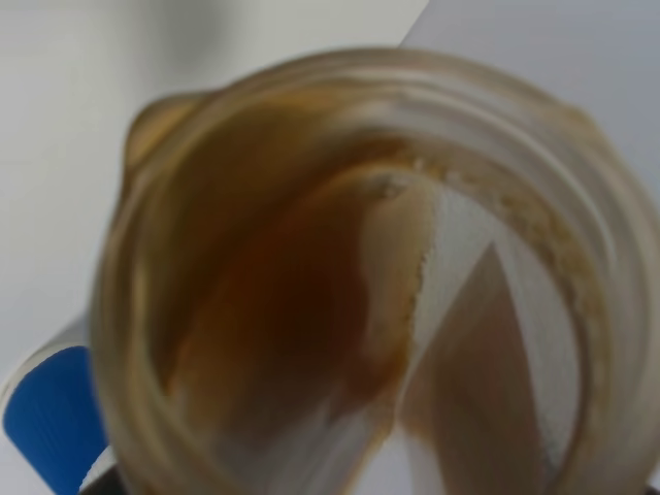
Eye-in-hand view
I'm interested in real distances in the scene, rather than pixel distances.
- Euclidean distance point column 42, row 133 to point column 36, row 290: 7.7 cm
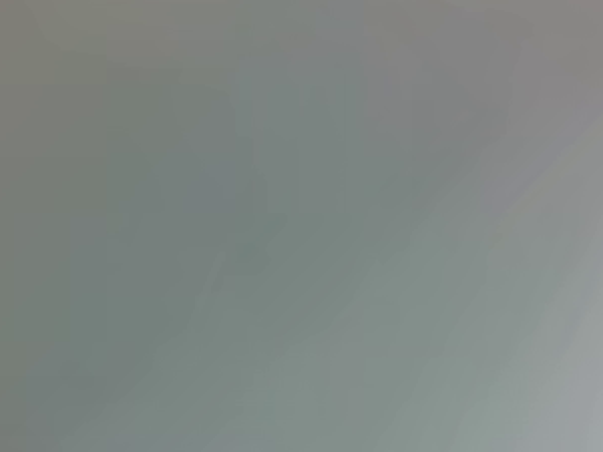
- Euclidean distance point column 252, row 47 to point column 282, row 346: 14.4 cm
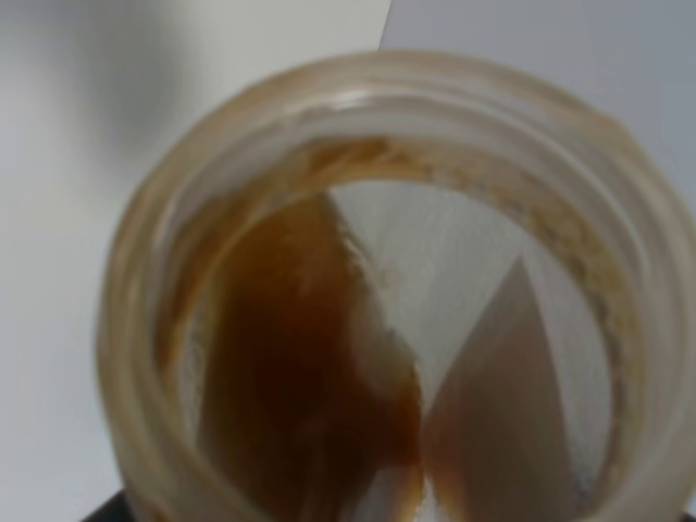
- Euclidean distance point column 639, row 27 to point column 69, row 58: 40.0 cm
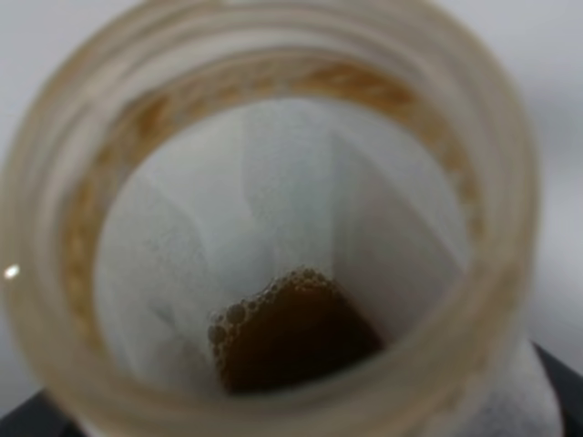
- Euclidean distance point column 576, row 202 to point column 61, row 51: 21.8 cm
